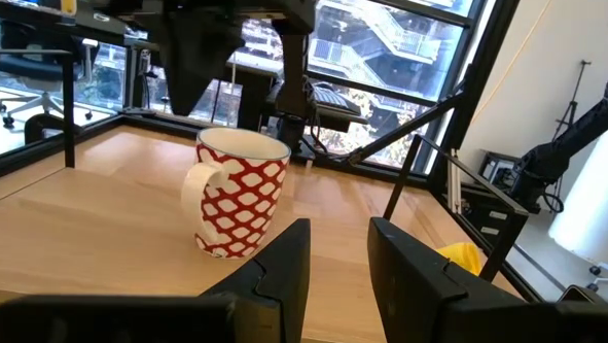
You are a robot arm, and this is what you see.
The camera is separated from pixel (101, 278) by 258 mm.
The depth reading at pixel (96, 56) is 2405 mm.
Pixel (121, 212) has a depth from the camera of 348 mm.
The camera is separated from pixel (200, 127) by 832 mm.
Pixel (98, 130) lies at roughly 662 mm from the camera.
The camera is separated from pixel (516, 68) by 2905 mm.
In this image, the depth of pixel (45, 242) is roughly 280 mm.
